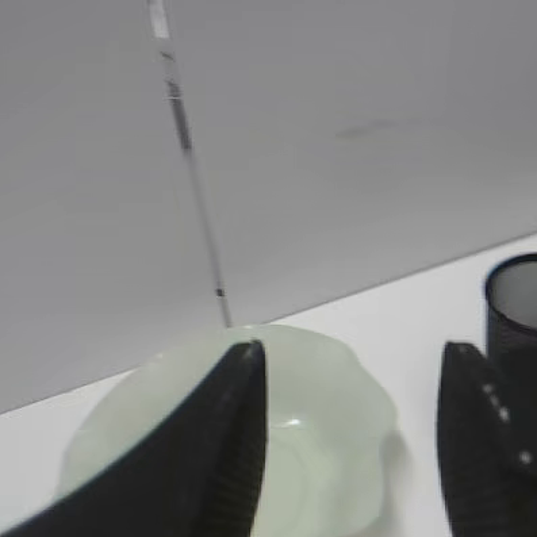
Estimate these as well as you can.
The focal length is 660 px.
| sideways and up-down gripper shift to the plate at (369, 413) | Right by 18 mm / down by 205 mm |
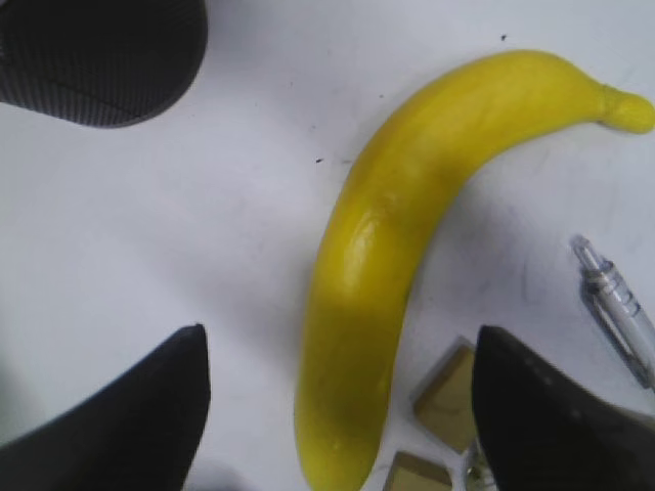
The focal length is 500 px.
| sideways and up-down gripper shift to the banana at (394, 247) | Right by 19 mm / up by 9 mm |
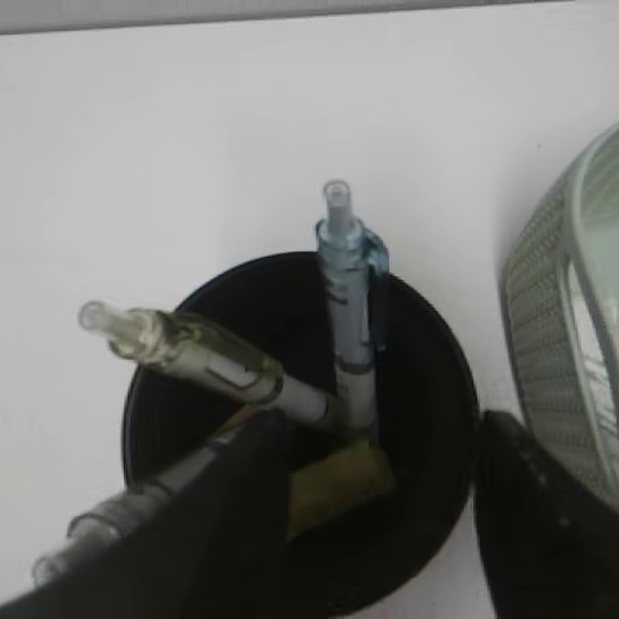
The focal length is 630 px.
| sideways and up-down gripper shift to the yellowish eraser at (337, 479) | Left by 12 mm / down by 44 mm |
